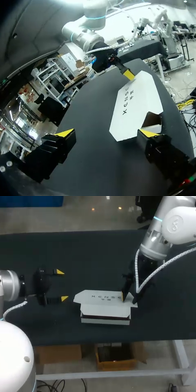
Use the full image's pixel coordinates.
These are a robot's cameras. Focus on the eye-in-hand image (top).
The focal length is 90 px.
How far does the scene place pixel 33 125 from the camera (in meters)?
4.301

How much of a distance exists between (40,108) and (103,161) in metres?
1.858

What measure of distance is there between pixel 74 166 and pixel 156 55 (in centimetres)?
155.2

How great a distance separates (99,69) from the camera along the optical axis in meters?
0.325

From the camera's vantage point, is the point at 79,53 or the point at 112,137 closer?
the point at 112,137

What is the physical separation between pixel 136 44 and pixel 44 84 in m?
2.823

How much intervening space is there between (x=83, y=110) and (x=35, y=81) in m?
3.078

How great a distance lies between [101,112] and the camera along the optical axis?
0.410m

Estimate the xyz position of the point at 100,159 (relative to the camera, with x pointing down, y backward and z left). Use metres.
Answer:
(0.196, -0.222, -0.005)

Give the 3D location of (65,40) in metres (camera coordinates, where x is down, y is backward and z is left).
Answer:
(-3.194, -3.750, 1.850)

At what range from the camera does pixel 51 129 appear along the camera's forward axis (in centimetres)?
265.0

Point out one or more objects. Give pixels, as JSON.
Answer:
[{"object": "box", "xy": [134, 102]}]

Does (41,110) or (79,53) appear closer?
(41,110)

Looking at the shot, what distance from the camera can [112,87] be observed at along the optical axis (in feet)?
1.733

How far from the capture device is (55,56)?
3794mm

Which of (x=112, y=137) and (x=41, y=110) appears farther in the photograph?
(x=41, y=110)

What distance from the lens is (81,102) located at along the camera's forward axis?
0.651 metres

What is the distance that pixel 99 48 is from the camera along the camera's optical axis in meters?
0.278
